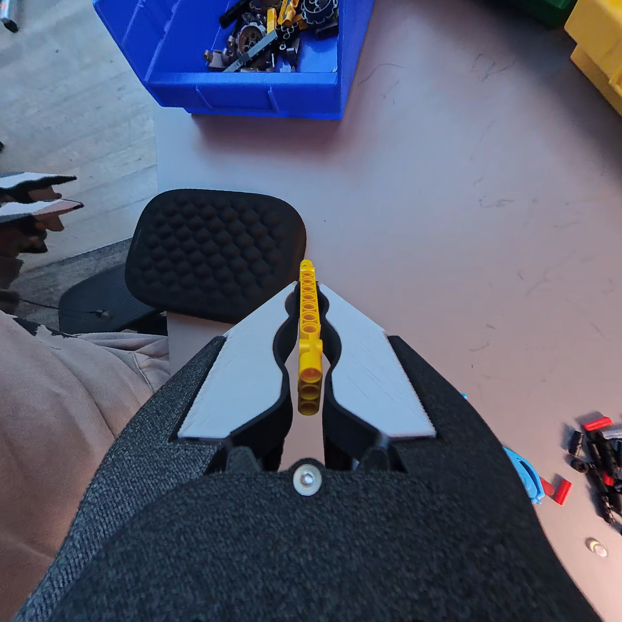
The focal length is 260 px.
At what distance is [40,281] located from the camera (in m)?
1.258

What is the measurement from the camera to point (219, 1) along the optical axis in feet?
1.015

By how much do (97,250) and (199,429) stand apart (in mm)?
1540

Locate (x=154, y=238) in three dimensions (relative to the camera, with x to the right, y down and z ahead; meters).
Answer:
(-0.156, -0.073, 0.261)

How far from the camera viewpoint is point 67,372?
21.9 cm

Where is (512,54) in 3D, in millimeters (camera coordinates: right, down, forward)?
(185, -236, 240)

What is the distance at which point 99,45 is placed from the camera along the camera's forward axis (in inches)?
58.80

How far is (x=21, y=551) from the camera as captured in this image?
13.6 cm

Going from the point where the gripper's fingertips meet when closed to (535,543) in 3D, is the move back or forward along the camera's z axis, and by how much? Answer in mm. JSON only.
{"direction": "back", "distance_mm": 106}

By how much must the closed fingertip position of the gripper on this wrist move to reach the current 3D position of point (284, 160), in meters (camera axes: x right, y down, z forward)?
(-0.027, -0.141, 0.117)

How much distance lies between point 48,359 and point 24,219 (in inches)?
13.14

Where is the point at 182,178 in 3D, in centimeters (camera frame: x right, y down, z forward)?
(-14.4, -14.8, 29.2)

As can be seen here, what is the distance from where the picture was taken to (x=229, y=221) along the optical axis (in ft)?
0.807

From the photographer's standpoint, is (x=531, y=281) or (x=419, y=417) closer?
(x=419, y=417)

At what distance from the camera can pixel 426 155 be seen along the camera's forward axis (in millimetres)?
239

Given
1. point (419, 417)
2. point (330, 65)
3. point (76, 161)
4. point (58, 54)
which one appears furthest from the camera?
point (58, 54)

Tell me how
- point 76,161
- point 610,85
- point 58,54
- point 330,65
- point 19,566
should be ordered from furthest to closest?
point 58,54, point 76,161, point 330,65, point 610,85, point 19,566

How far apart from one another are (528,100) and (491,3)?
0.119 metres

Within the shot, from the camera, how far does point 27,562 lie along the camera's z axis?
0.136 metres

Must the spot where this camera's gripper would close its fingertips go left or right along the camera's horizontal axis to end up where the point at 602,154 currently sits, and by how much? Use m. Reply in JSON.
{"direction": "right", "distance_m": 0.232}

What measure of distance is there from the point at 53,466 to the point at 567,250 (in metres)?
0.394

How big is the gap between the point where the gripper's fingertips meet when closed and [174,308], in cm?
16.0

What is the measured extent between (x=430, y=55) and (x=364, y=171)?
0.136 meters

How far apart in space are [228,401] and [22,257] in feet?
6.280

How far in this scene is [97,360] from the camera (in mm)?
257

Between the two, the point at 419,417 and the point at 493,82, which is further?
the point at 493,82

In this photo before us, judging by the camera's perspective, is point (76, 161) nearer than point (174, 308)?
No
